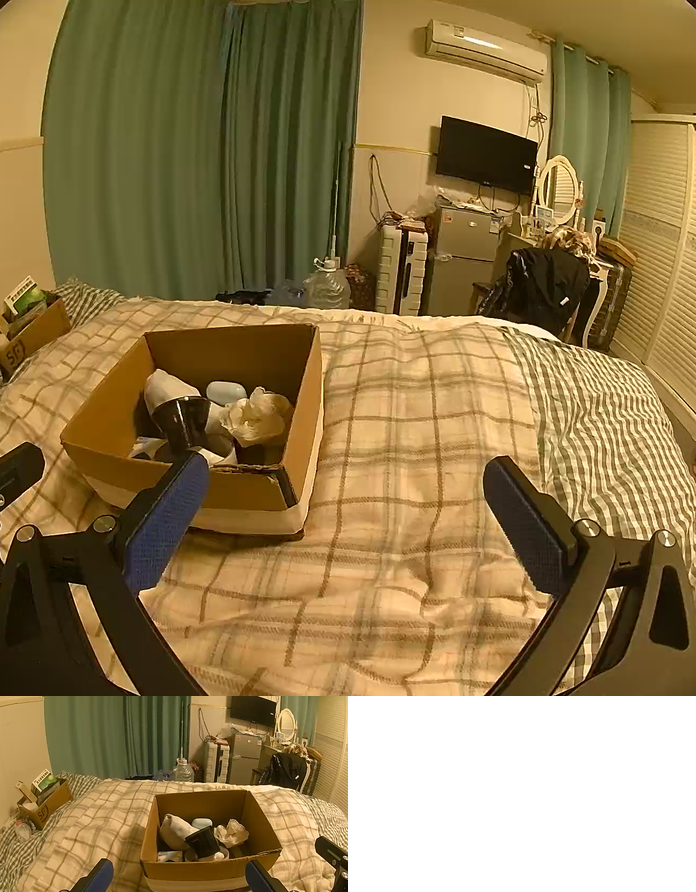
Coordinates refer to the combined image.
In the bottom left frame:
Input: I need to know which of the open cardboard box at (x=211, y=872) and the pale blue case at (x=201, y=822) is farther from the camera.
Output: the pale blue case
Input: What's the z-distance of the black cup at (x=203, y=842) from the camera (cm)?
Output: approximately 28.0 centimeters
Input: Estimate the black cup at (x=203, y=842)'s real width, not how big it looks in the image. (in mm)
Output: approximately 49 millimeters
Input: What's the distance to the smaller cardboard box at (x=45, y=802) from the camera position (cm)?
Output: approximately 41.3 centimeters
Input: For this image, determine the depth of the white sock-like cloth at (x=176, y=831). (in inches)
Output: approximately 12.3 inches
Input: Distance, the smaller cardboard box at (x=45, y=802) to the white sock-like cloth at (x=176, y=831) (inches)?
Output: approximately 18.6 inches
